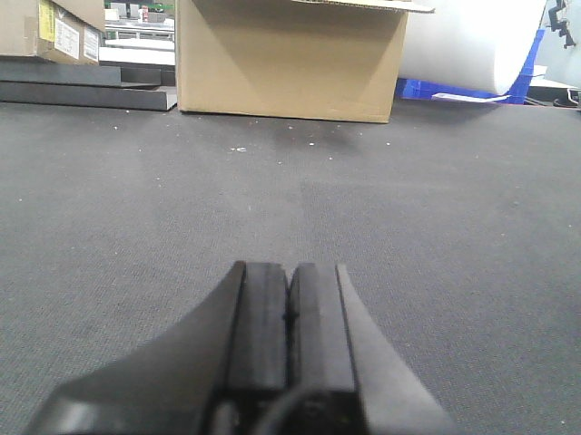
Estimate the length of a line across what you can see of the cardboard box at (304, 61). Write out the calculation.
True span ≈ 44.8 cm
Edge pixels: (177, 61), (399, 61)
Span in pixels = 399 - 177 = 222 px
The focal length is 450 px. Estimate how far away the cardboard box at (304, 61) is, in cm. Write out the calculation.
Distance = focal length × true span / span in pixels = 450 × 44.8 / 222 = 90.8 cm
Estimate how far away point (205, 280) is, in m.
0.368
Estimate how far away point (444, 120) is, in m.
1.040
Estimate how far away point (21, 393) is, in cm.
25.1
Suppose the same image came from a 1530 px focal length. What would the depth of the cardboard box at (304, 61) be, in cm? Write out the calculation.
Distance = focal length × true span / span in pixels = 1530 × 44.8 / 222 = 308.8 cm
